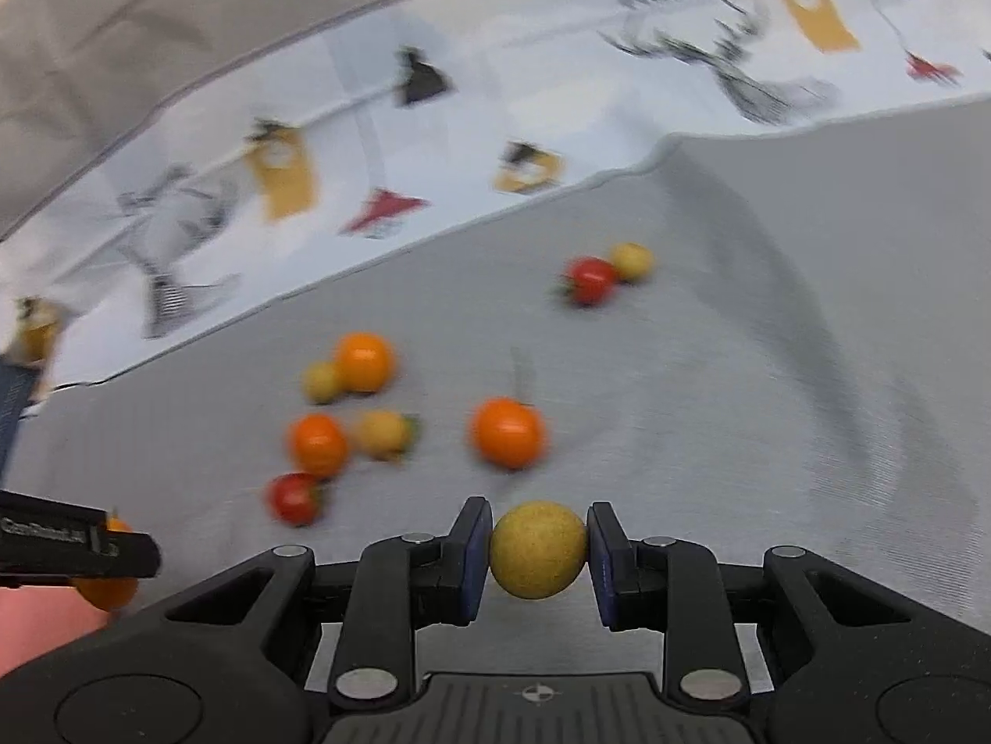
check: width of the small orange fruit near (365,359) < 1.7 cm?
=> nope
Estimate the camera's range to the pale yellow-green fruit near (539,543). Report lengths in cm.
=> 11.9
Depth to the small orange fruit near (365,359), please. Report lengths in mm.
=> 341
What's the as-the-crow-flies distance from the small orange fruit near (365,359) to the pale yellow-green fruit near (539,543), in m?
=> 0.250
